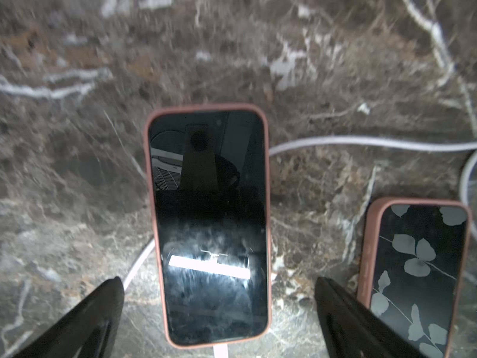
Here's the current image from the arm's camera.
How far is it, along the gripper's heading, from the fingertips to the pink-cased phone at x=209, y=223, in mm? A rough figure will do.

41 millimetres

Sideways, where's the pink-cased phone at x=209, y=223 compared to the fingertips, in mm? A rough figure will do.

left: 6 millimetres

